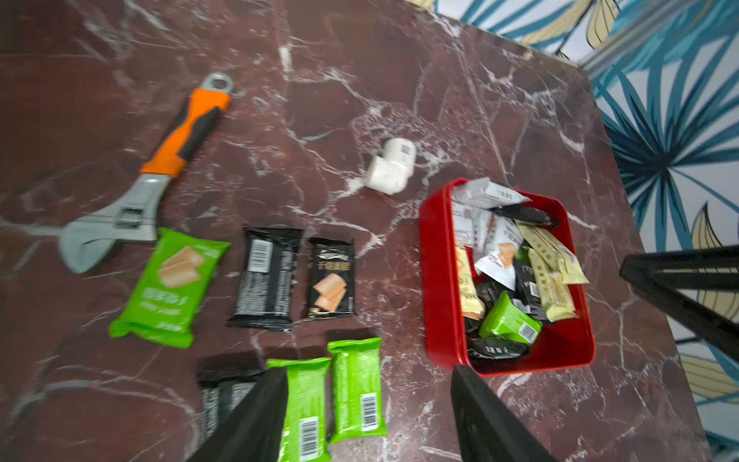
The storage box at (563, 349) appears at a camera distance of 31.8 cm.
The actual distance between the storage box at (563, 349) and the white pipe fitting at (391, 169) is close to 29.5 cm.
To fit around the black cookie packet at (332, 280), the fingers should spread 4.1 cm.
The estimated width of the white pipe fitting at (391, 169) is 4.9 cm.
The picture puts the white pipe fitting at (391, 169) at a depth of 28.1 cm.
